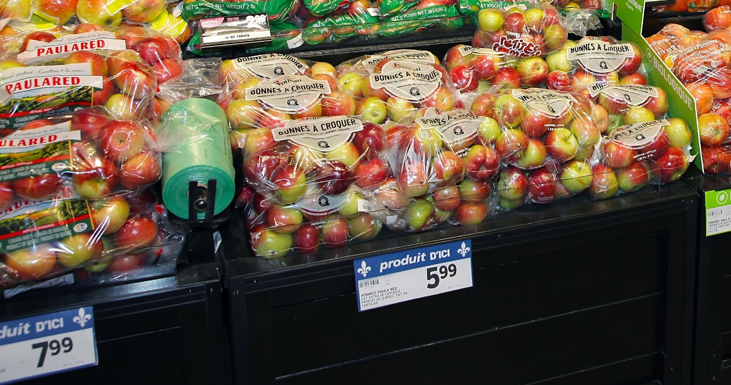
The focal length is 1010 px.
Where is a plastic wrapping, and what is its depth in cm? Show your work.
Position in the image: (315, 158)
Opposite edges: (243, 165), (387, 150)
Size in pixels = sqrt((387 - 243)^2 + (165 - 150)^2) = 145 px
Actual size: about 24.2 cm
Depth = focal length * actual size / size in pixels = 1010 * 24.2 / 145 = 168.6 cm
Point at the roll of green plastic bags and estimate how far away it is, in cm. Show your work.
Position in the image: (196, 154)
Opposite edges: (194, 97), (197, 218)
Size in pixels = sqrt((197 - 194)^2 + (218 - 97)^2) = 121 px
Actual size: about 19.4 cm
Depth = focal length * actual size / size in pixels = 1010 * 19.4 / 121 = 161.9 cm
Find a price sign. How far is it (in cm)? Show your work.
Position in the image: (413, 274)
Opposite edges: (356, 287), (471, 260)
Size in pixels = sqrt((471 - 356)^2 + (287 - 260)^2) = 118 px
Actual size: about 20.2 cm
Depth = focal length * actual size / size in pixels = 1010 * 20.2 / 118 = 172.9 cm
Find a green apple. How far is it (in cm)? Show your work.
Position in the image: (78, 250)
Opposite edges: (56, 255), (102, 243)
Size in pixels = sqrt((102 - 56)^2 + (255 - 243)^2) = 48 px
Actual size: about 7.2 cm
Depth = focal length * actual size / size in pixels = 1010 * 7.2 / 48 = 151.5 cm
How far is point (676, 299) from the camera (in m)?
1.926
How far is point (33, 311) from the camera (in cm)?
155.1
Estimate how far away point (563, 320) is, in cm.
187.6
